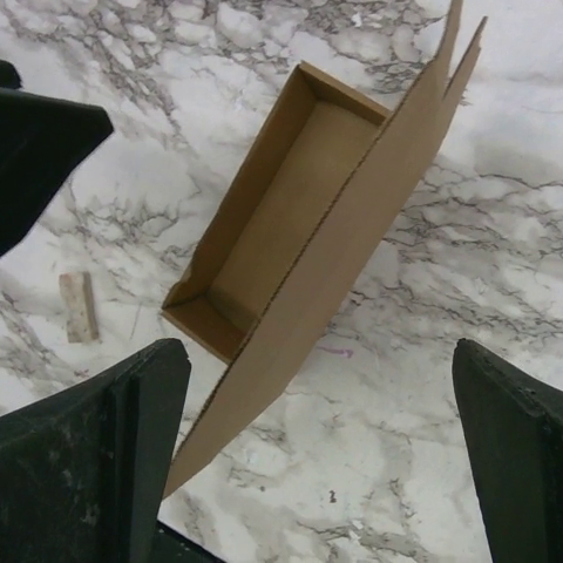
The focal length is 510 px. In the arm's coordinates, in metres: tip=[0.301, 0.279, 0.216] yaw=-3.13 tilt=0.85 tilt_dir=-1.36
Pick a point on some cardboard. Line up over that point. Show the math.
Cardboard: at (341, 153)
Where the gripper would land: (394, 300)
Gap right in the image ~ -0.034 m
Gap up in the image ~ 0.099 m
Image right, in the arm's axes = (cos(yaw), sin(yaw)) = (cos(-3.13), sin(-3.13)) = (-1.000, -0.012)
Image up, in the arm's axes = (-sin(yaw), cos(yaw)) = (0.012, -1.000)
Move = gap right * image right + gap up * image up = -0.034 * (-1.000, -0.012) + 0.099 * (0.012, -1.000) = (0.035, -0.099) m
New position = tip + move = (0.301, 0.279) + (0.035, -0.099) = (0.336, 0.180) m
Length of the move = sqrt(0.035**2 + (-0.099)**2) = 0.105 m
Already lined up (within 0.02 m)? 0.105 >= 0.02, so no
